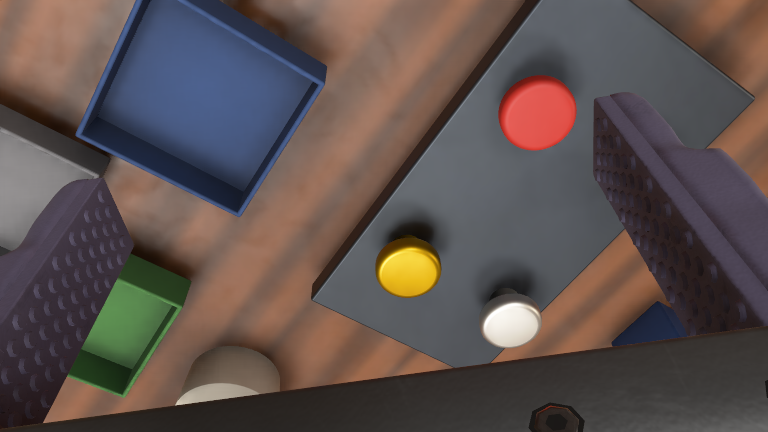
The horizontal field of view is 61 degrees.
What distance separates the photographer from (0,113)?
36.9 centimetres

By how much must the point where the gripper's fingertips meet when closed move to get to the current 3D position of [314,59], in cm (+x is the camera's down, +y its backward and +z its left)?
(-7.7, -21.2, 3.1)

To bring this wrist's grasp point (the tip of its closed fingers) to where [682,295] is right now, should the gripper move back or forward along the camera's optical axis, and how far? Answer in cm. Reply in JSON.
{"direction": "back", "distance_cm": 4.5}

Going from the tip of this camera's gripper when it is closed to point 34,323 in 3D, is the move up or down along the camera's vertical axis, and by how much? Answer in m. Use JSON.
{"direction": "down", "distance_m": 0.029}

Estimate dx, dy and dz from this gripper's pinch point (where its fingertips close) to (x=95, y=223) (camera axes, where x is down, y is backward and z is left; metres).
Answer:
(0.011, 0.008, 0.055)

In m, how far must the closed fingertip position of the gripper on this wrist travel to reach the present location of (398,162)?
0.265

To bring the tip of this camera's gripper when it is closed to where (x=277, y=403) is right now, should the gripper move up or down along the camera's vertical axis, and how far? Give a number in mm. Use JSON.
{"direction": "down", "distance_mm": 28}

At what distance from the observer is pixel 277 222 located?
437 millimetres

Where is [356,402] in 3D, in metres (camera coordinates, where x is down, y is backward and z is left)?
(0.018, -0.064, 0.003)

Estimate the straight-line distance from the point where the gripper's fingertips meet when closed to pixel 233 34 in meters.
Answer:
0.234

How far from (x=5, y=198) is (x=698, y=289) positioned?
41.6cm

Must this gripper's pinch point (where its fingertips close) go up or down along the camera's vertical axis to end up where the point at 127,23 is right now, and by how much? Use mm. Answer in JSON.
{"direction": "up", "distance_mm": 86}

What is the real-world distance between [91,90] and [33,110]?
0.127 ft

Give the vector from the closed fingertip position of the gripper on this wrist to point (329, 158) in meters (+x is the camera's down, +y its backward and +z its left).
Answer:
(-0.027, -0.260, 0.026)

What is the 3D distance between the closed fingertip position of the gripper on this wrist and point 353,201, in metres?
0.278

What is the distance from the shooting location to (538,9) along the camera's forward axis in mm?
339

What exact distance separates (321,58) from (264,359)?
23.9 centimetres

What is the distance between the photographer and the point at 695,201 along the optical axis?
0.105 m

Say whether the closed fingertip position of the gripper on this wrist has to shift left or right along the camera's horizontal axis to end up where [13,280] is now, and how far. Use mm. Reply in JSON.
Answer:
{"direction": "left", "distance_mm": 59}

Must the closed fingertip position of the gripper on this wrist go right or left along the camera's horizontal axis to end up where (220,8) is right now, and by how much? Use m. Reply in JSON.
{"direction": "left", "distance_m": 0.077}
